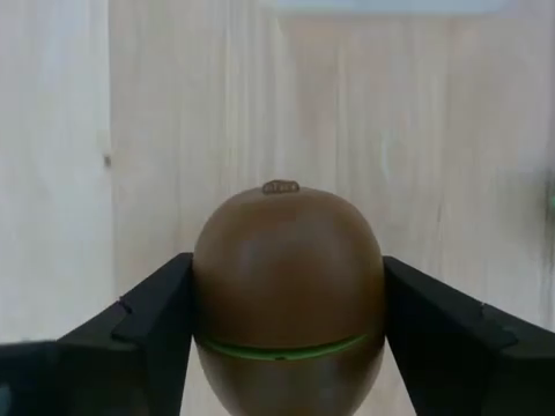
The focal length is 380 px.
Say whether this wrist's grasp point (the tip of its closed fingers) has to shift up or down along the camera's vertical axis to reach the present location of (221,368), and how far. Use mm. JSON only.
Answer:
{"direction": "down", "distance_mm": 18}

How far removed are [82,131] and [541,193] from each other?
0.642ft

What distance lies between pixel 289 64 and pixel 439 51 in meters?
0.06

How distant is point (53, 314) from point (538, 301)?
20.8 centimetres

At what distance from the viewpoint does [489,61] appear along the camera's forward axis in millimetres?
161

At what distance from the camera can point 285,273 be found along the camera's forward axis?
0.272 ft

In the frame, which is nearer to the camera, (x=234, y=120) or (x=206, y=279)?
(x=206, y=279)

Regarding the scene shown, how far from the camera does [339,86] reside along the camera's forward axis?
0.16 metres

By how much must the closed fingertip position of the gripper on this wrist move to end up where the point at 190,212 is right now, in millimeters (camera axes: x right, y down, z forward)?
(-42, -18, 43)

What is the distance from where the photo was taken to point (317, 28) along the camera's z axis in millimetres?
154

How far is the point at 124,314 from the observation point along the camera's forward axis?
0.07m

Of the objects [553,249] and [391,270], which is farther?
[553,249]

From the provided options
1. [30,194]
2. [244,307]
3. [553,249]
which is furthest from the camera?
[553,249]

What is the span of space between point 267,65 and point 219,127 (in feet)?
0.11

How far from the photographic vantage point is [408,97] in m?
0.16

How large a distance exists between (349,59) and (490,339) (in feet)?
0.41

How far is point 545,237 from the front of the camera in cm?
16.7

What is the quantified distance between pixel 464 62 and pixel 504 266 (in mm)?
89

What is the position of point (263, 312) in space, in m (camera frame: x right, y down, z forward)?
(-0.003, 0.023, 0.082)

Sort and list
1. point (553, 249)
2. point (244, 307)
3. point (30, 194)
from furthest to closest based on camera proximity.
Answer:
1. point (553, 249)
2. point (30, 194)
3. point (244, 307)

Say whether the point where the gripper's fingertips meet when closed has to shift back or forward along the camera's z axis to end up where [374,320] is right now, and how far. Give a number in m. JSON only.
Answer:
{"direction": "back", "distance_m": 0.018}

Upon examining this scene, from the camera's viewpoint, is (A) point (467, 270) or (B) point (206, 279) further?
(A) point (467, 270)

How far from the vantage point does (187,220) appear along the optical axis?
153 millimetres

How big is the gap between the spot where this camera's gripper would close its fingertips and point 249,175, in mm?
58

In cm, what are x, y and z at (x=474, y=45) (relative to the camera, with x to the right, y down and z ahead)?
(8.3, -6.8, 16.0)

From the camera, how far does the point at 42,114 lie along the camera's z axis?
0.480 ft

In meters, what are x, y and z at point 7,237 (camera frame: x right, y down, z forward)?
(-0.110, 0.012, 0.147)
